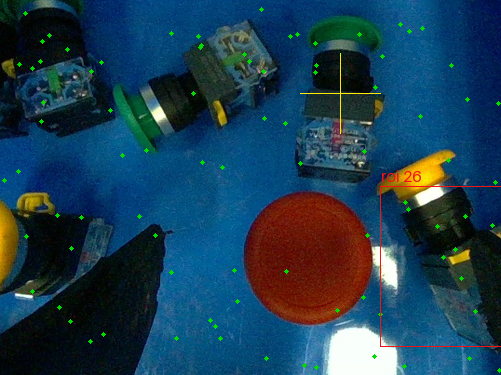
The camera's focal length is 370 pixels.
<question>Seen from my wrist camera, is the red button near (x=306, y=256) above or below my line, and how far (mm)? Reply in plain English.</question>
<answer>Jog 12 millimeters down.</answer>
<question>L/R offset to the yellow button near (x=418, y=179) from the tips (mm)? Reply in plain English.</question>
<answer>Something like 52 millimeters right.</answer>
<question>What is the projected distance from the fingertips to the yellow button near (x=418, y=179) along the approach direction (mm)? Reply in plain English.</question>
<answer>Still 56 millimeters.</answer>
